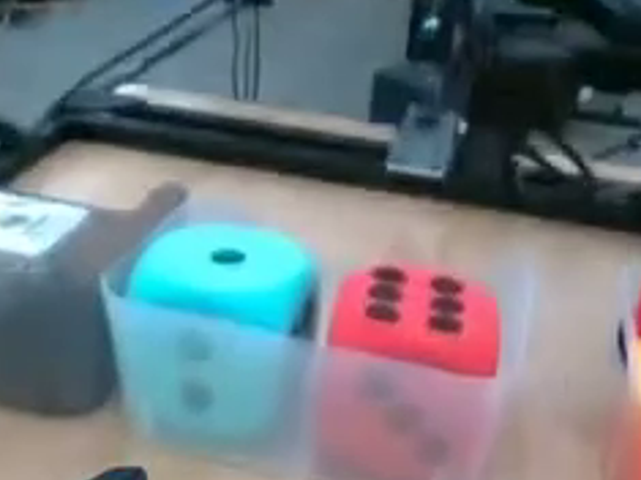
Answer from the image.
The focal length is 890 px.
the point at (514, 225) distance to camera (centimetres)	73.0
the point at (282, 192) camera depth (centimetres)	74.8
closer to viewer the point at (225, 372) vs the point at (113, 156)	point at (225, 372)
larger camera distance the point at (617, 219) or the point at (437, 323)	point at (617, 219)
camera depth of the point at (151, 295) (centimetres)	41.5
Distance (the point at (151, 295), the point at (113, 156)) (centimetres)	38.8
